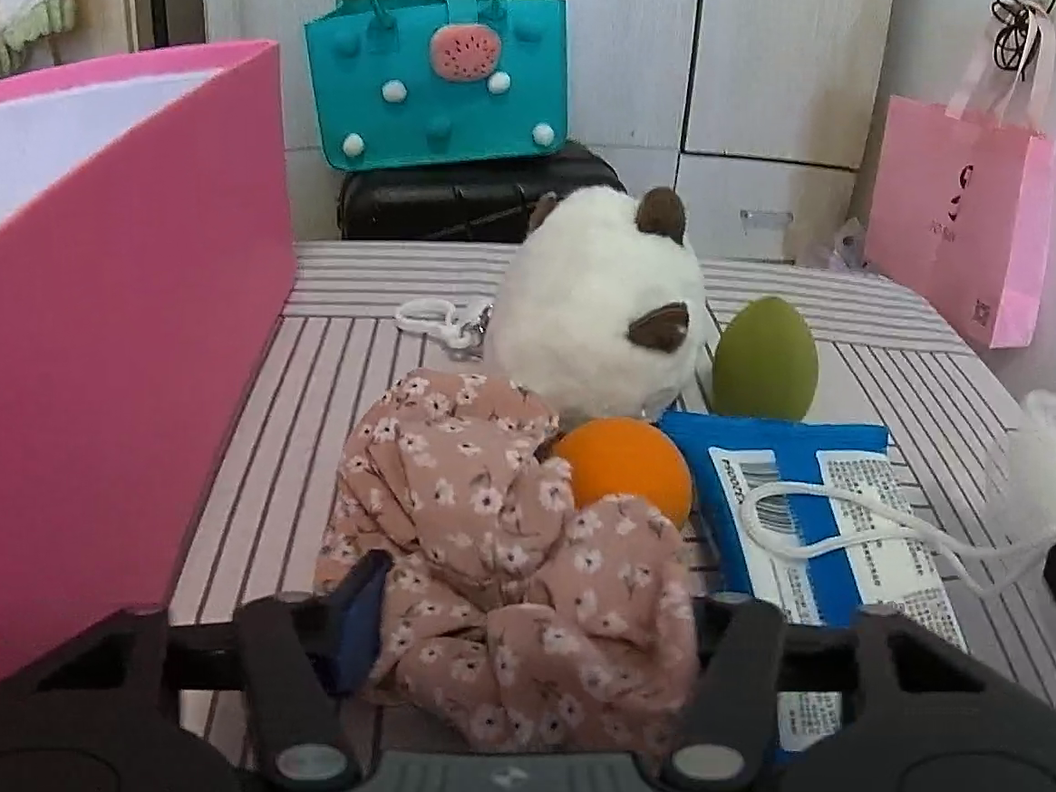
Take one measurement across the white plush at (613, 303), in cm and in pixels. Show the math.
Actual span ≈ 6.6 cm
Edge pixels: (490, 316), (705, 294)
Span in pixels = √((705 − 490)² + (316 − 294)²) = 216 px
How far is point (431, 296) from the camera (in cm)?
28.8
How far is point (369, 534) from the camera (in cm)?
13.7
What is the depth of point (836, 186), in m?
1.022
